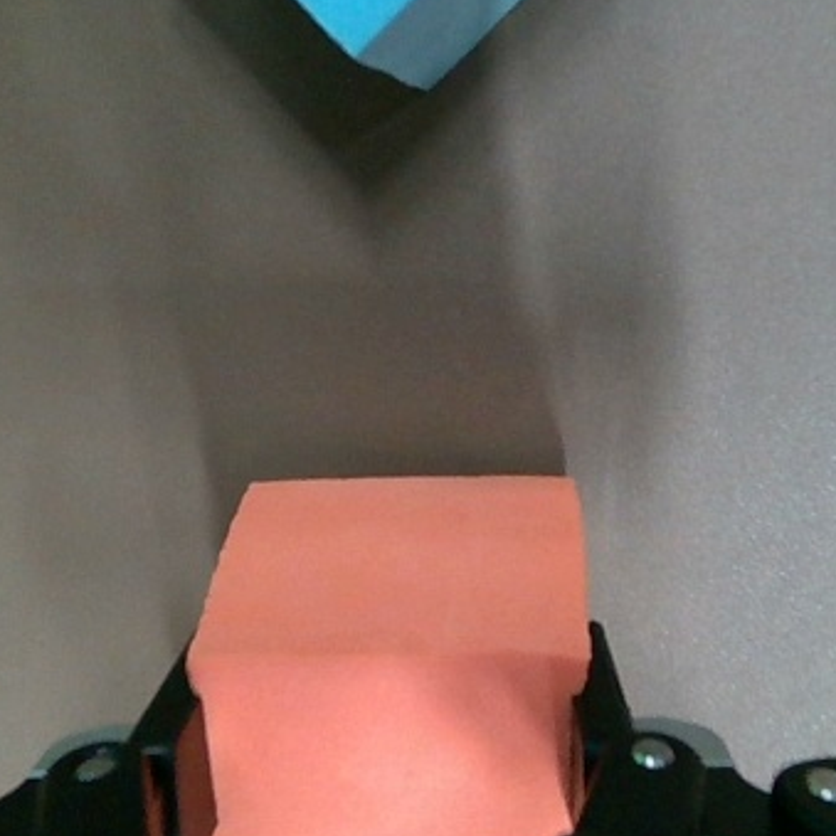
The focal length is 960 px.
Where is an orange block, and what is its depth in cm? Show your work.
Pixel: (388, 659)
Opposite edges: (200, 692), (575, 692)
Span in pixels = 575 - 200 = 375 px
Physical span ≈ 5.1 cm
Distance = focal length · physical span / span in pixels = 960 · 5.1 / 375 = 13.1 cm
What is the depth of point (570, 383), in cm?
18.6
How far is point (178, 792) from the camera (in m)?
0.12
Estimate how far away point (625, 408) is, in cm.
18.5
